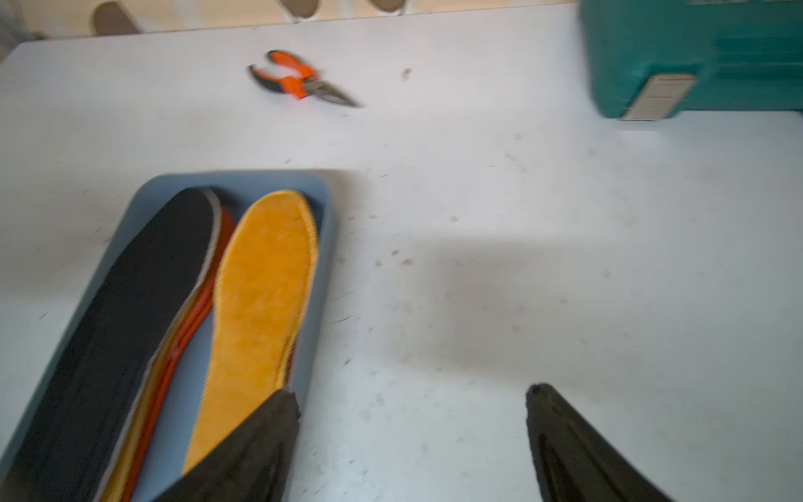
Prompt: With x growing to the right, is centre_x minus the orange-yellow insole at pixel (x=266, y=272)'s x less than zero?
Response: No.

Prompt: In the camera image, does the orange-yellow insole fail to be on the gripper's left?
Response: No.

